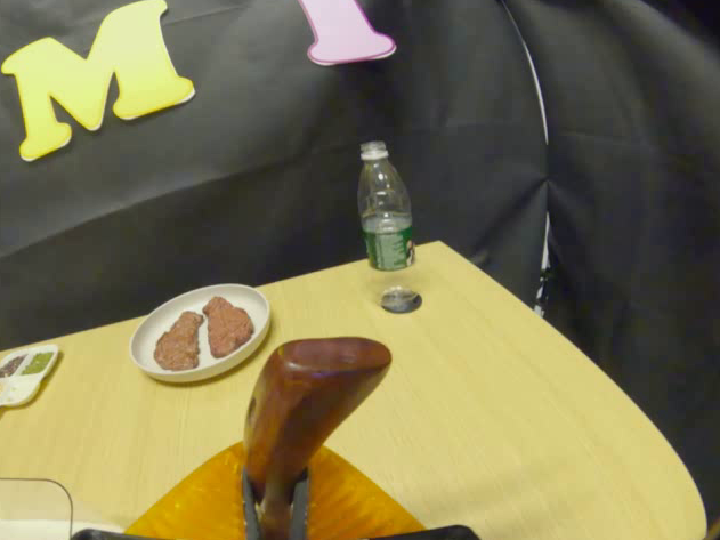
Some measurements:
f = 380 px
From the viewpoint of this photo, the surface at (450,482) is 23 cm away.
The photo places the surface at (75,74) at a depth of 44 cm.
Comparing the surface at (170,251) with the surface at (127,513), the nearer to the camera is the surface at (127,513).
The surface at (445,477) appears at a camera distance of 24 cm.
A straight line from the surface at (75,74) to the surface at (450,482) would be 87 cm long.
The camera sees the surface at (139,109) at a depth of 51 cm.
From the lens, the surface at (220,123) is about 57 cm away.
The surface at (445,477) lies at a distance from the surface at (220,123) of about 65 cm.
